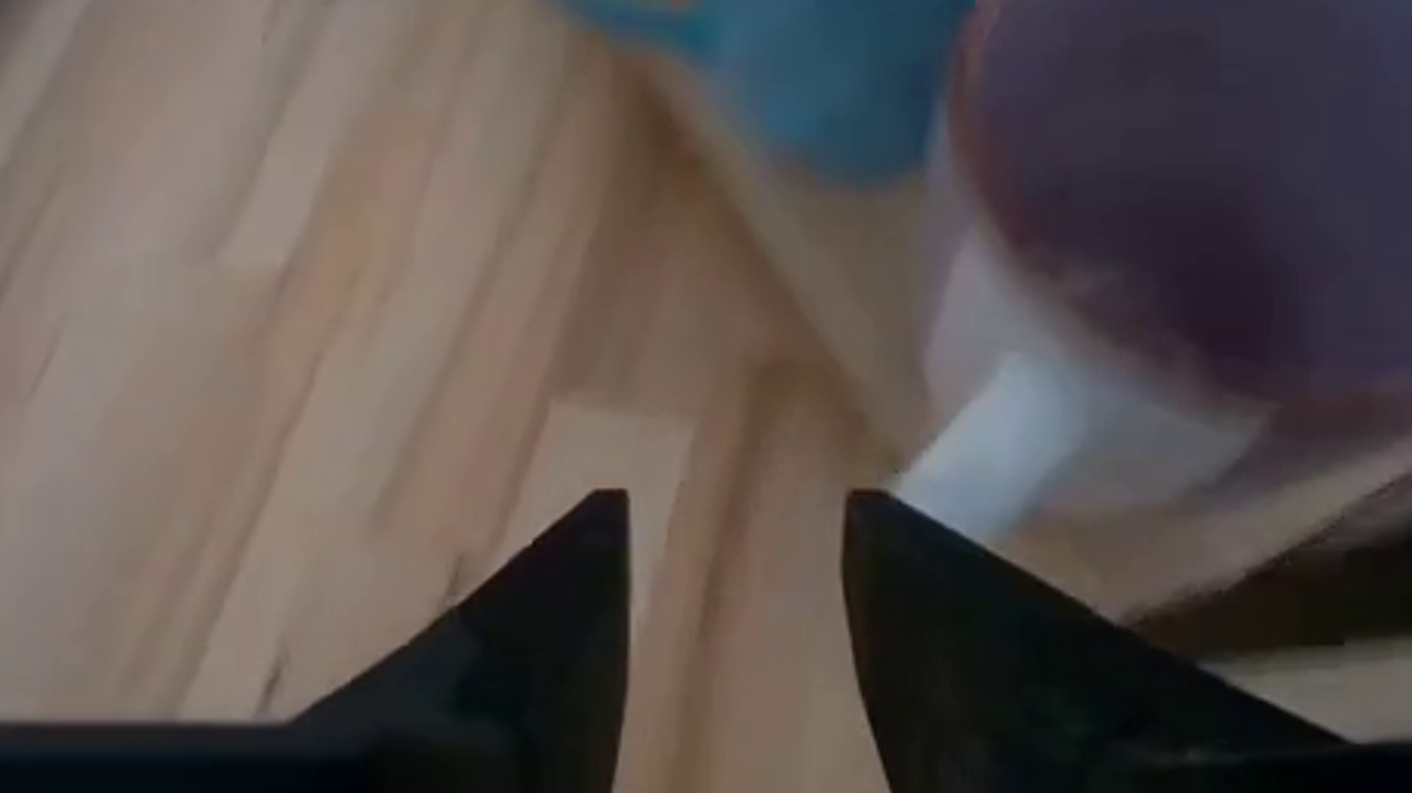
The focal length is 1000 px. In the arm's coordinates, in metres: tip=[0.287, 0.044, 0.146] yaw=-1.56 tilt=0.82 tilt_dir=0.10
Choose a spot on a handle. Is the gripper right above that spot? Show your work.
Handle: at (985, 468)
Where the gripper would land: (764, 731)
Offset right in the image ≈ 0.033 m
Offset up in the image ≈ 0.020 m
Image right, in the arm's axes = (cos(yaw), sin(yaw)) = (cos(-1.56), sin(-1.56)) = (0.011, -1.000)
Image up, in the arm's axes = (-sin(yaw), cos(yaw)) = (1.000, 0.011)
Move = offset right · image right + offset up · image up = 0.033 · (0.011, -1.000) + 0.020 · (1.000, 0.011) = (0.020, -0.033) m
Target = tip + move = (0.287, 0.044) + (0.020, -0.033) = (0.307, 0.011) m
Length of the move = √(0.020² + (-0.033)²) = 0.039 m
Lined up (within 0.02 m)? 0.039 ≥ 0.02, so no
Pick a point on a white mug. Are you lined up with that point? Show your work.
White mug: at (1287, 195)
Where the gripper would land: (764, 731)
Offset right in the image ≈ 0.100 m
Offset up in the image ≈ 0.080 m
Image right, in the arm's axes = (cos(yaw), sin(yaw)) = (cos(-1.56), sin(-1.56)) = (0.011, -1.000)
Image up, in the arm's axes = (-sin(yaw), cos(yaw)) = (1.000, 0.011)
Move = offset right · image right + offset up · image up = 0.100 · (0.011, -1.000) + 0.080 · (1.000, 0.011) = (0.081, -0.099) m
Target = tip + move = (0.287, 0.044) + (0.081, -0.099) = (0.368, -0.055) m
Length of the move = √(0.081² + (-0.099)²) = 0.128 m
Lined up (within 0.02 m)? 0.128 ≥ 0.02, so no
